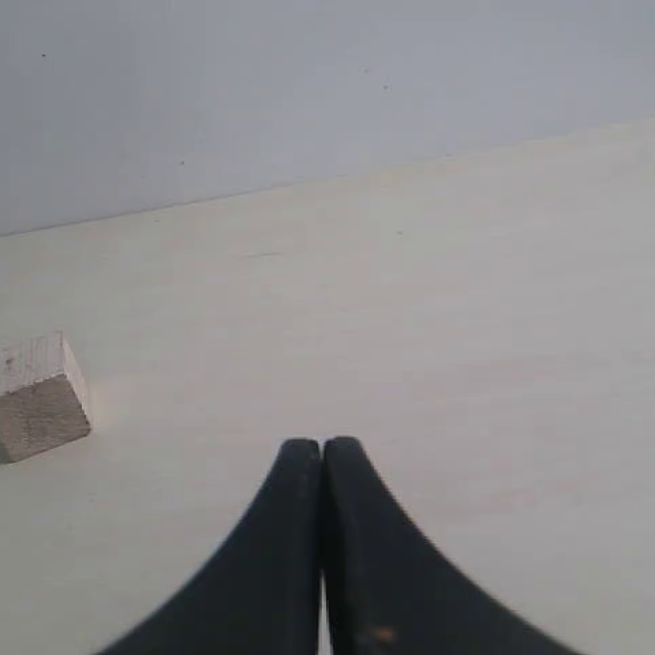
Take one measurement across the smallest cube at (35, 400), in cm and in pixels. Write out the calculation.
True size ≈ 6.6 cm
Endpoints: (15, 345), (52, 446)
Size in the image = √((52 − 15)² + (446 − 345)²) = 108 px
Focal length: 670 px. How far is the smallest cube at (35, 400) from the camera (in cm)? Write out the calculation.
Distance = focal length × true size / size in the image = 670 × 6.6 / 108 = 40.9 cm
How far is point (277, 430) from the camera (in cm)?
38.6
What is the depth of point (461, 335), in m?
0.43
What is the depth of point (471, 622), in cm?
6.5
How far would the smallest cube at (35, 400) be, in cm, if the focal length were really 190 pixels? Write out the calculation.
Distance = focal length × true size / size in the image = 190 × 6.6 / 108 = 11.6 cm
